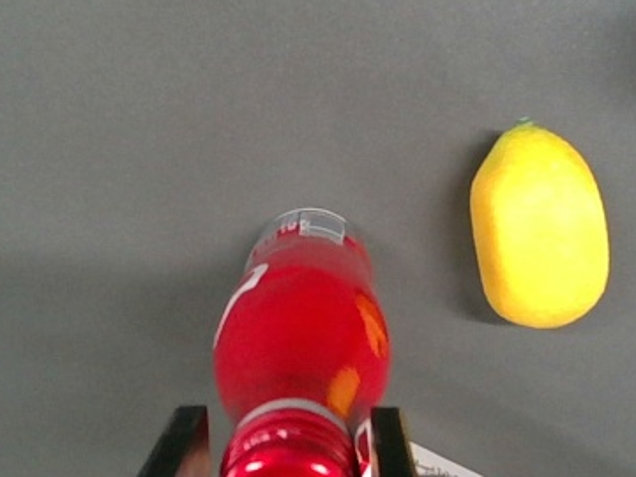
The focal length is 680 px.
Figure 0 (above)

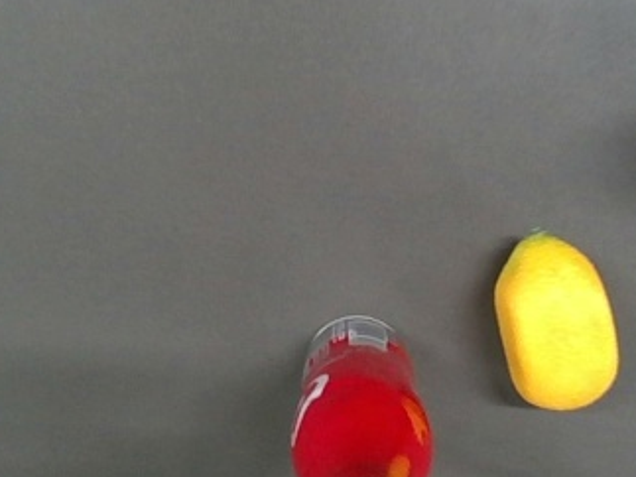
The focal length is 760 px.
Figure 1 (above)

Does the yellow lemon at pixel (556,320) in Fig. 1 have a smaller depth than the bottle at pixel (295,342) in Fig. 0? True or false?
False

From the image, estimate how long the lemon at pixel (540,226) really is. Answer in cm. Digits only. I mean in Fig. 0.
8.6

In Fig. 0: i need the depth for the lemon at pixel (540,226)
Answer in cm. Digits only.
26.0

